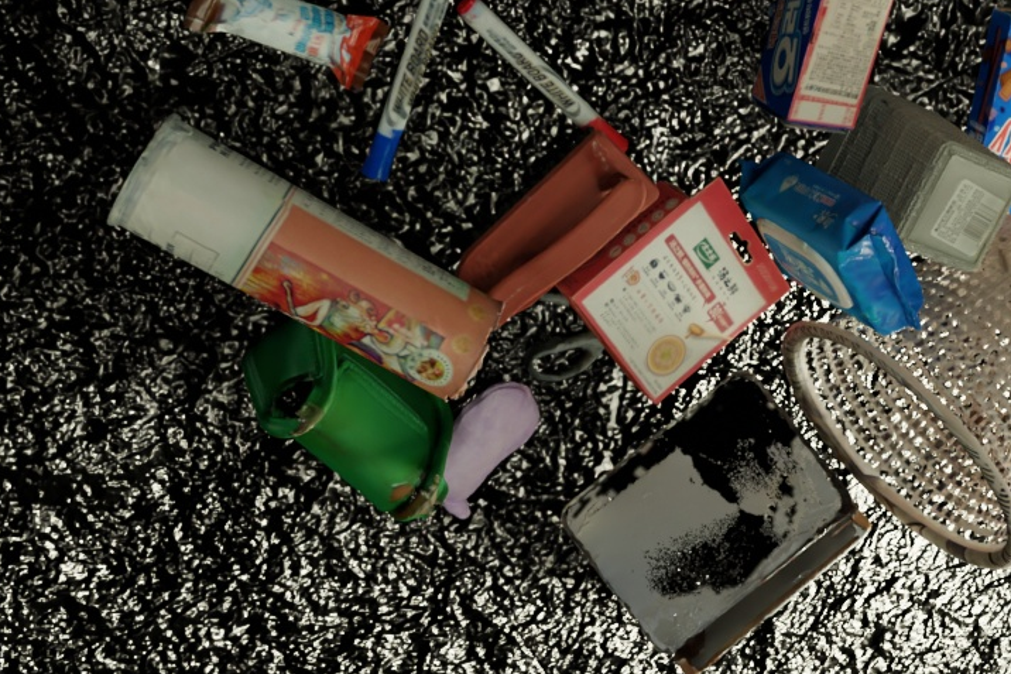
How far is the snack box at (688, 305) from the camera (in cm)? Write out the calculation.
Opposite edges: (601, 344), (747, 217)
True size across the line of sight ≈ 13.1 cm
Apparent size = √((747 - 601)² + (344 - 217)²) = 194 px
Focal length ≈ 1300 px
Depth = focal length · true size / apparent size = 1300 · 13.1 / 194 = 87.8 cm
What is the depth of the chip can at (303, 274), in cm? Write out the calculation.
Opposite edges: (132, 166), (486, 349)
True size across the line of sight ≈ 22.8 cm
Apparent size = √((486 - 132)² + (349 - 166)²) = 399 px
Depth = focal length · true size / apparent size = 1300 · 22.8 / 399 = 74.3 cm
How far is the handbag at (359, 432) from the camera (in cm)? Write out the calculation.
Opposite edges: (241, 365), (443, 473)
True size across the line of sight ≈ 14.2 cm
Apparent size = √((443 - 241)² + (473 - 365)²) = 229 px
Depth = focal length · true size / apparent size = 1300 · 14.2 / 229 = 80.6 cm
